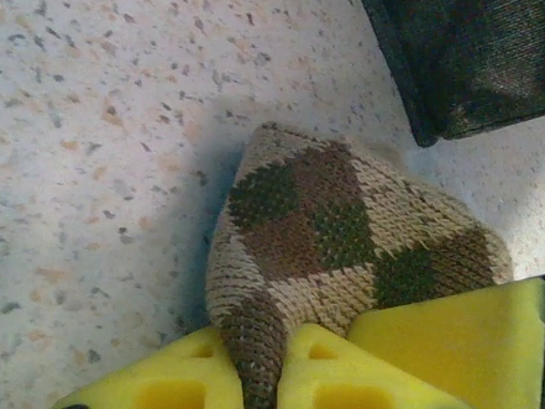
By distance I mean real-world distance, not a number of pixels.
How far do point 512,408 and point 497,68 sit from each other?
0.431 ft

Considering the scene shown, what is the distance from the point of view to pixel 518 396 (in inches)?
2.63

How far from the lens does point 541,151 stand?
0.315 m

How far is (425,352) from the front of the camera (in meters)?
0.079

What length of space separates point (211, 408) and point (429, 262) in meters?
0.055

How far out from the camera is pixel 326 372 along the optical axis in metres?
0.074

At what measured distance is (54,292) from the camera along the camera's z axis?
0.273 feet

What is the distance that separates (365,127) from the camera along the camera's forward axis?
0.166 m

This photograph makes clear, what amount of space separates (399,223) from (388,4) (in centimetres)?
11.7

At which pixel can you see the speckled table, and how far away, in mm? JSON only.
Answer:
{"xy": [45, 72], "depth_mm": 89}

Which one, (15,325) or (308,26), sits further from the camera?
(308,26)

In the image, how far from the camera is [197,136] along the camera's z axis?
112mm

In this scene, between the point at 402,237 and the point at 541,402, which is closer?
the point at 541,402

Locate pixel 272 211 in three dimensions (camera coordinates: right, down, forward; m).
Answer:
(0.000, 0.001, 0.089)

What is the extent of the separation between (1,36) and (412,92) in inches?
5.80

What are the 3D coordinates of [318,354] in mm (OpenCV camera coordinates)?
(8, 25, 82)

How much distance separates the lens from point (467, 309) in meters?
0.075

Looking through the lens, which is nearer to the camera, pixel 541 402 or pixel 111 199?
pixel 541 402
